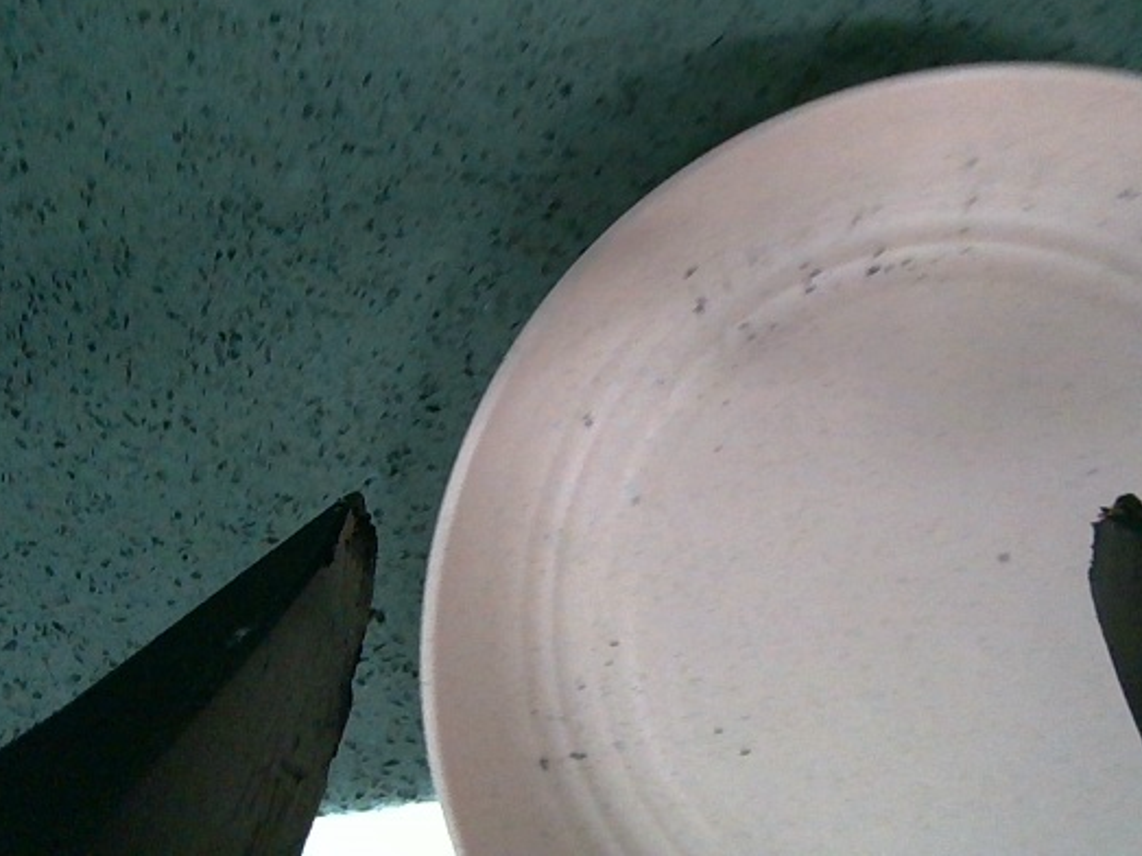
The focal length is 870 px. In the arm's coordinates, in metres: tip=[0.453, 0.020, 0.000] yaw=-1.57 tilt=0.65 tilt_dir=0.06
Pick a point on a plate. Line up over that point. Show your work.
Plate: pixel (787, 472)
Where the gripper would land: (704, 495)
Offset right in the picture ≈ 0.018 m
Offset up in the picture ≈ 0.006 m
Picture right, in the arm's axes = (cos(yaw), sin(yaw)) = (cos(-1.57), sin(-1.57)) = (0.001, -1.000)
Picture up, in the arm's axes = (-sin(yaw), cos(yaw)) = (1.000, 0.001)
Move = offset right × picture right + offset up × picture up = 0.018 × (0.001, -1.000) + 0.006 × (1.000, 0.001) = (0.006, -0.018) m
New position = tip + move = (0.453, 0.020) + (0.006, -0.018) = (0.459, 0.002) m
Distance to move = √(0.006² + (-0.018)²) = 0.019 m
Lined up to begin with (within 0.02 m)? 0.019 < 0.02, so yes
